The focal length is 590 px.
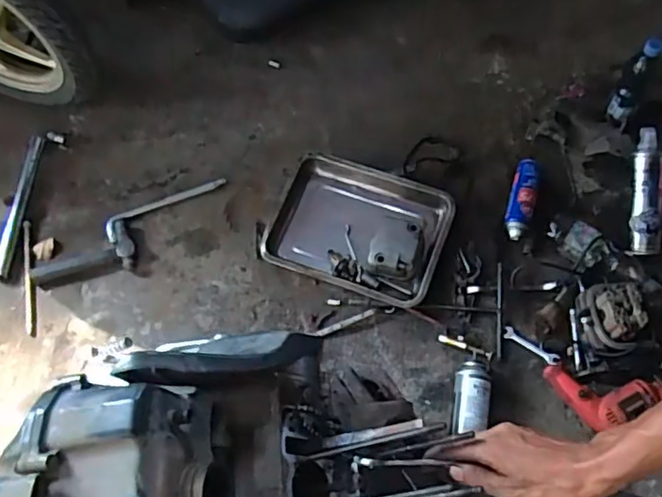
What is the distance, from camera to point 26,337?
1167 millimetres

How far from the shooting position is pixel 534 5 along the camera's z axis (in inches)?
58.43

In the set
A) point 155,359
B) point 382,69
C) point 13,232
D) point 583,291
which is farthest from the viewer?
point 382,69

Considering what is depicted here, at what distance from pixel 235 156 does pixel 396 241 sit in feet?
1.43

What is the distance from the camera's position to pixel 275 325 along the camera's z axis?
1175mm

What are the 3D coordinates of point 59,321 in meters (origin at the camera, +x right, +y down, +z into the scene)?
(-0.526, 0.144, 1.179)

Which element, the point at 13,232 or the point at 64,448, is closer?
the point at 64,448

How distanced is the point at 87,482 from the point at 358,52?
1.15 meters

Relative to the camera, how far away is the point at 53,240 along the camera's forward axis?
1241 mm

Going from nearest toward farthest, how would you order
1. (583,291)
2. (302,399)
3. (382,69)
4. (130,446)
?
(130,446), (302,399), (583,291), (382,69)

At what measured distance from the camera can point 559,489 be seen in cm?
48.9

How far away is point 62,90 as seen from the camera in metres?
1.27

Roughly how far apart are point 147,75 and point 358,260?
0.67 meters

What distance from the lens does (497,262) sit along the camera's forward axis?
1174 mm

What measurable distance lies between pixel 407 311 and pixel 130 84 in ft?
2.66

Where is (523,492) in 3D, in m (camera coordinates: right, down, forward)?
(0.170, 0.215, 0.501)

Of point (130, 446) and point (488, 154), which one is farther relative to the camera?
point (488, 154)

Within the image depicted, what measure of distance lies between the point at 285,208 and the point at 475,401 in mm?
552

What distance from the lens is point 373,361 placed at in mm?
1139

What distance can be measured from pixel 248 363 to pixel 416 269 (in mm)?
646

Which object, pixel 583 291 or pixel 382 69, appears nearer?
pixel 583 291

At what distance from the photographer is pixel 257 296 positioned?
1204mm

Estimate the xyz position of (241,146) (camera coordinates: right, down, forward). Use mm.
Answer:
(-201, -231, 1380)
